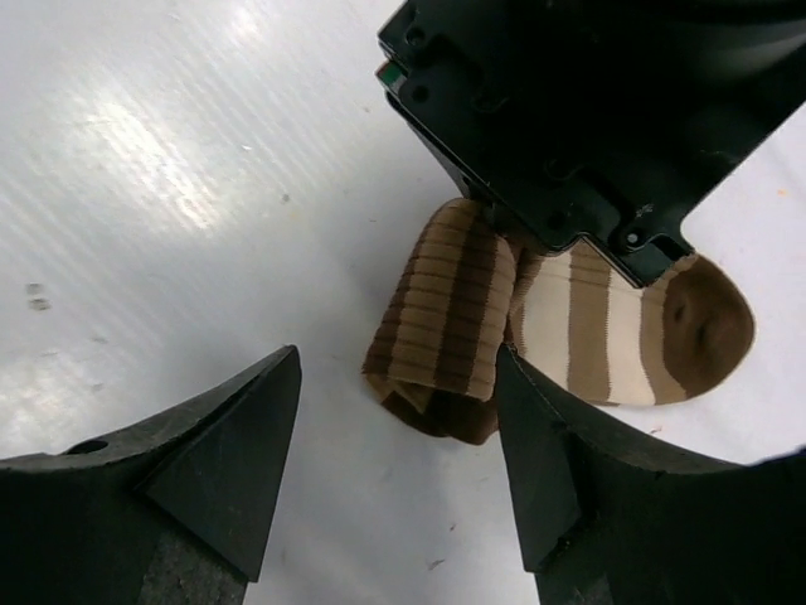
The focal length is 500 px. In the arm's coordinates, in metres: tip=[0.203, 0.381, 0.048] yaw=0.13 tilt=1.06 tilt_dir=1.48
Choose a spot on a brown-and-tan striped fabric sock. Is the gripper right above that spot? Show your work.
Brown-and-tan striped fabric sock: at (617, 343)
Where the gripper would land: (372, 362)
Offset right in the picture ≈ 0.120 m
Offset up in the picture ≈ 0.009 m
Picture right, in the arm's axes = (cos(yaw), sin(yaw)) = (cos(0.13), sin(0.13)) = (0.992, 0.130)
Picture up, in the arm's axes = (-sin(yaw), cos(yaw)) = (-0.130, 0.992)
Move = offset right · picture right + offset up · picture up = 0.120 · (0.992, 0.130) + 0.009 · (-0.130, 0.992) = (0.118, 0.025) m
Goal = tip + move = (0.203, 0.381) + (0.118, 0.025) = (0.321, 0.406) m
Distance to move = √(0.118² + 0.025²) = 0.121 m
Lined up (within 0.02 m)? 0.121 ≥ 0.02, so no
